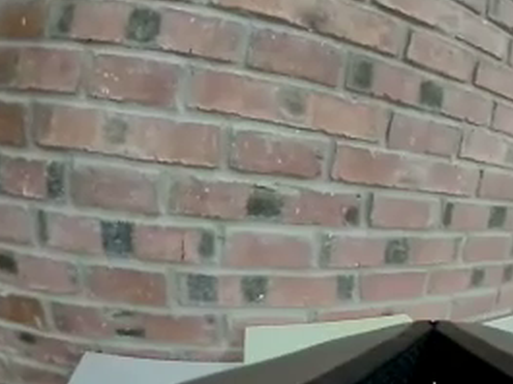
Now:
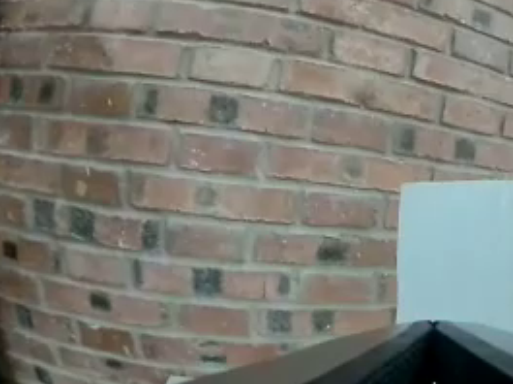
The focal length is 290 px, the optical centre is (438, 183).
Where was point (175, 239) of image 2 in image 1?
[81, 184]
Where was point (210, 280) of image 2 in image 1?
[120, 236]
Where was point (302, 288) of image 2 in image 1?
[229, 248]
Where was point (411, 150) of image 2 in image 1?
[367, 87]
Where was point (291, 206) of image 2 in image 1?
[215, 146]
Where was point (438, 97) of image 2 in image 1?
[403, 29]
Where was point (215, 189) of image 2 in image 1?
[127, 122]
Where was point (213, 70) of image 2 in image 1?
out of view
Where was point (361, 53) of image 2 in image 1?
out of view
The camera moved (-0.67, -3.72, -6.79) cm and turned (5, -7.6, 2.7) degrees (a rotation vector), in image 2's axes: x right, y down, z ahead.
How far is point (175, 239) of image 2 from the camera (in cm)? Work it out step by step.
In image 1: (81, 184)
Lens distortion: too large to triangulate
Depth ≈ 31.4 cm
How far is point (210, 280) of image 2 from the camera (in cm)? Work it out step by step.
In image 1: (120, 236)
Lens distortion: too large to triangulate
Depth ≈ 33.8 cm
